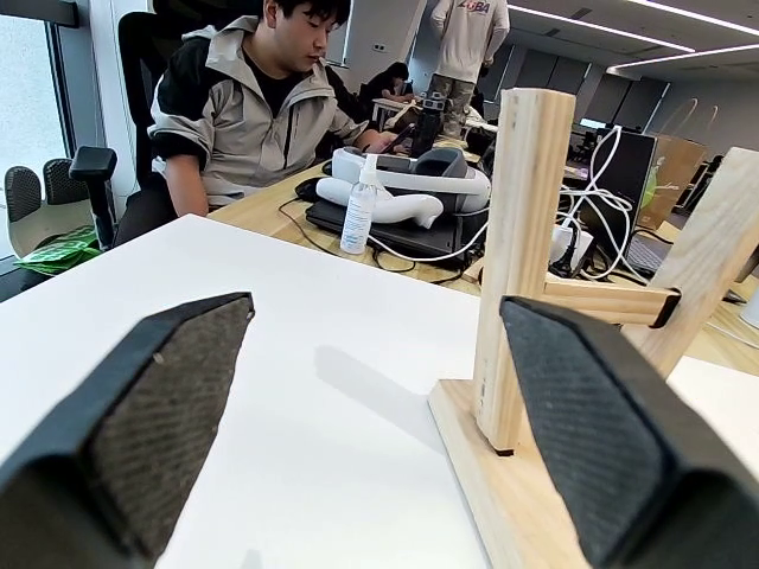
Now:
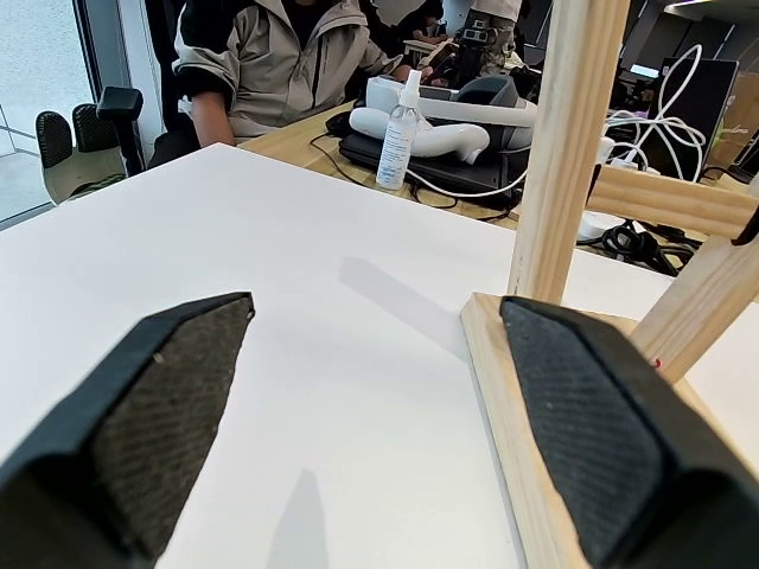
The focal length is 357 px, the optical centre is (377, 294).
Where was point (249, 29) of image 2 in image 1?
[224, 99]
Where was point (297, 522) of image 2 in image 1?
out of view
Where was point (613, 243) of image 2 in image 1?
hidden
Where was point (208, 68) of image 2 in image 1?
[183, 133]
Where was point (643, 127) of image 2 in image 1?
[575, 198]
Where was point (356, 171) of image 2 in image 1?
[322, 236]
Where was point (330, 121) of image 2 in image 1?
[299, 187]
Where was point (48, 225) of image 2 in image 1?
[19, 309]
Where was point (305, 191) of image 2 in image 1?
[272, 260]
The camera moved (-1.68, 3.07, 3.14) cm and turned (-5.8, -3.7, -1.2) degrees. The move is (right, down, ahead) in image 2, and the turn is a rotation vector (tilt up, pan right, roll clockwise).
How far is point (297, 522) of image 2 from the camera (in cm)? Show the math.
In image 1: out of view, so can't triangulate
Estimated depth ≈ 15.9 cm
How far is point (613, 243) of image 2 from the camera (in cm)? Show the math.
In image 1: hidden, so can't triangulate
Estimated depth ≈ 44.5 cm
